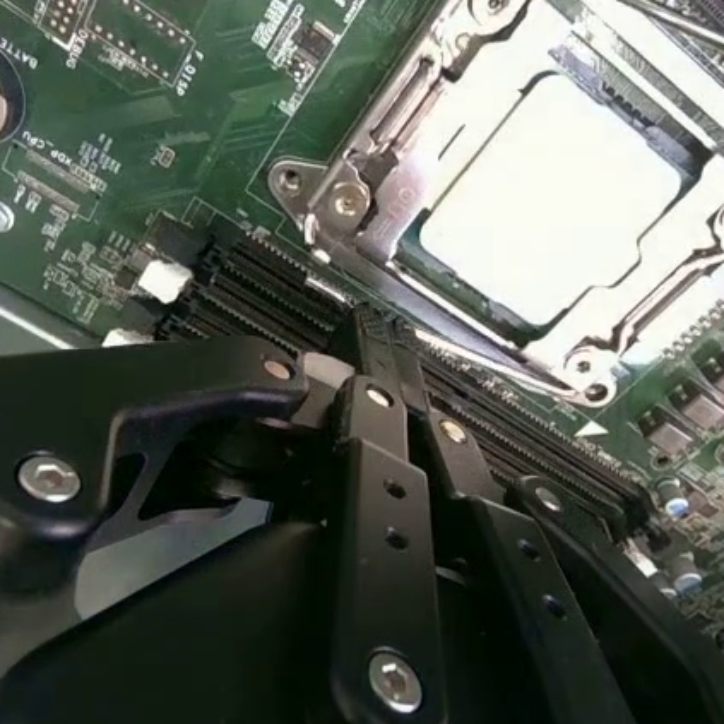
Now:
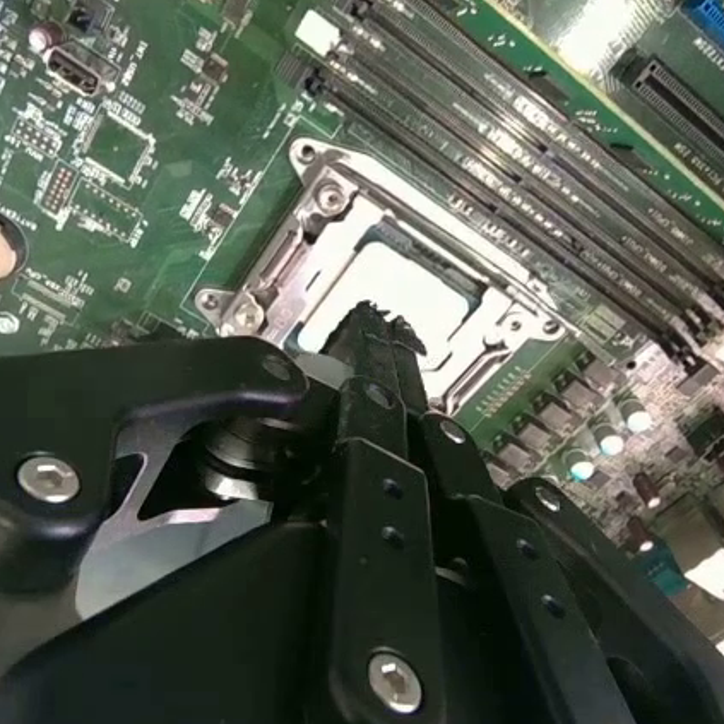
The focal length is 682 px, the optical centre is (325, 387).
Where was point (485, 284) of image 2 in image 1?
[708, 151]
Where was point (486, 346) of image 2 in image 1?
[692, 251]
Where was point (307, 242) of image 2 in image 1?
[447, 78]
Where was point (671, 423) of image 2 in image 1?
out of view
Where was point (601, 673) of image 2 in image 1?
on the gripper
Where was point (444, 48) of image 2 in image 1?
out of view
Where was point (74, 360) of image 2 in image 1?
on the gripper
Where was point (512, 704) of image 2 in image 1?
on the gripper
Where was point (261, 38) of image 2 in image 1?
out of view
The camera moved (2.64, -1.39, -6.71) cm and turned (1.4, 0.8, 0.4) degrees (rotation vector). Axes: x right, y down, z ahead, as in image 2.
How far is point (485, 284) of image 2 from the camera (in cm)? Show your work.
Same point in image 1: (708, 151)
Lens distortion: small
Corrected for the turn = (708, 151) rotated by (-1.4, -0.8, -0.4) degrees = (691, 169)
Parallax in x = 691 - 485 = 206 px
Pixels from centre = 691 - 325 = 366 px
Depth = (focal length × move right - pixels from centre × move ahead) / parallax = (682 × 2.64 - 366 × (-6.71)) / 206 = (1800.48 - (-2455.86)) / 206 = 4256.34 / 206 = 20.7 cm
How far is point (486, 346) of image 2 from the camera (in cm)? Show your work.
Same point in image 1: (692, 251)
Lens distortion: small
Corrected for the turn = (692, 251) rotated by (-1.4, -0.8, -0.4) degrees = (677, 267)
Parallax in x = 677 - 486 = 191 px
Pixels from centre = 677 - 325 = 352 px
Depth = (focal length × move right - pixels from centre × move ahead) / parallax = (682 × 2.64 - 352 × (-6.71)) / 191 = (1800.48 - (-2361.92)) / 191 = 4162.4 / 191 = 21.8 cm
